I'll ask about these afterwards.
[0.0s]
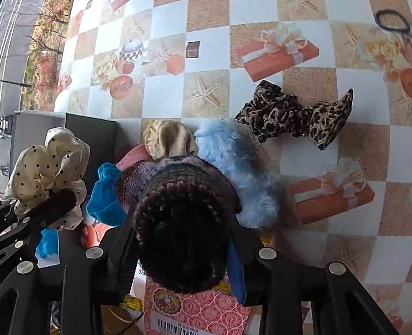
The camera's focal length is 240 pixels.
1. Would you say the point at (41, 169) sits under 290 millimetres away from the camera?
yes
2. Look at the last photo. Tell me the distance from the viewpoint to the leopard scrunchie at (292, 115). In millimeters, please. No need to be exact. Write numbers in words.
two hundred three millimetres
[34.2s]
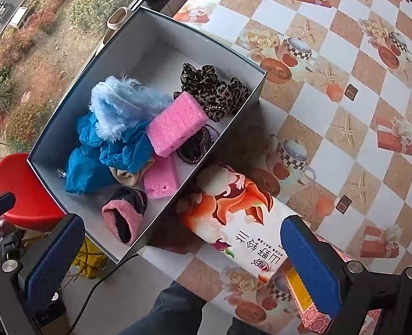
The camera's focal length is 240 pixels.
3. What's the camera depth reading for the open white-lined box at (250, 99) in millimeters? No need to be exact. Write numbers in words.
two hundred fifty-four millimetres
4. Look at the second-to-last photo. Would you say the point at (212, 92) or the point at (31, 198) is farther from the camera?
the point at (212, 92)
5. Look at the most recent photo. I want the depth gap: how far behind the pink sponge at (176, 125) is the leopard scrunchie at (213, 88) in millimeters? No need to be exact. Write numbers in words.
sixty-seven millimetres
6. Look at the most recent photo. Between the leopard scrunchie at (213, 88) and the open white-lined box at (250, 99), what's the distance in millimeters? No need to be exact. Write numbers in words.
eighty-nine millimetres
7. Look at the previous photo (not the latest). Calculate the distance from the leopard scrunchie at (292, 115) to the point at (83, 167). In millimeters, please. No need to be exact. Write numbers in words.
one hundred eighty-five millimetres
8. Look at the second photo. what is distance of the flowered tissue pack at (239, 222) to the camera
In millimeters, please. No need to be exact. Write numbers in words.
two hundred sixty-seven millimetres
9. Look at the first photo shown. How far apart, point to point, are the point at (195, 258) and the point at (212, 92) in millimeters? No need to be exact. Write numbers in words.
two hundred thirty-two millimetres
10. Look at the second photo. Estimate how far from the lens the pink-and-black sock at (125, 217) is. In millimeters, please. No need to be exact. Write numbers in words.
two hundred ninety millimetres
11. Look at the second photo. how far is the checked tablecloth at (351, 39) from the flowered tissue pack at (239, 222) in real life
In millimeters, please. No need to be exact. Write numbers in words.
three hundred sixty-six millimetres
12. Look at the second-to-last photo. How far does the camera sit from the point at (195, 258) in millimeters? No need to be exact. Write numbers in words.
ninety-four millimetres
